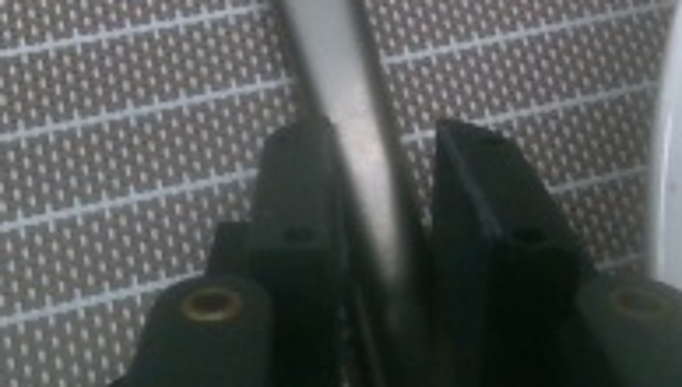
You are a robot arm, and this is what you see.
**depth of the spot at pixel (100, 181)**
4.2 in

**Which sits further from the lens, the spot at pixel (205, 79) or the spot at pixel (504, 191)?**
the spot at pixel (205, 79)

**How much distance separates the camera from the spot at pixel (641, 89)?**
4.9 in

**What is the depth value of the spot at pixel (532, 22)?**
4.8 in

**Looking at this photo, what's the depth of the spot at pixel (209, 142)?**
4.3 in

**How much distance separates the camera from the spot at pixel (525, 22)?**
4.8 in

**Distance of the spot at pixel (504, 191) relative to the spot at pixel (209, 142)?**
1.9 in

